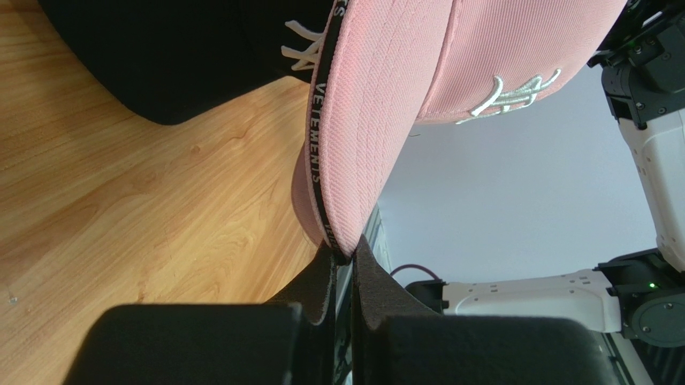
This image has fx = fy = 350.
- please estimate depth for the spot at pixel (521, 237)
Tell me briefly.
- Roughly 736 mm.
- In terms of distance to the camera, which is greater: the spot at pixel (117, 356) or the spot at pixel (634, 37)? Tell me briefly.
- That's the spot at pixel (634, 37).
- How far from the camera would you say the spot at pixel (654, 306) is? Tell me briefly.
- 366 mm.
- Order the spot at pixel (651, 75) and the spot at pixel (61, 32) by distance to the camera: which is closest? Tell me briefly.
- The spot at pixel (61, 32), it seems.
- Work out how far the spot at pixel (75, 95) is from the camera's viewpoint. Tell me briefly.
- Maybe 169 mm.
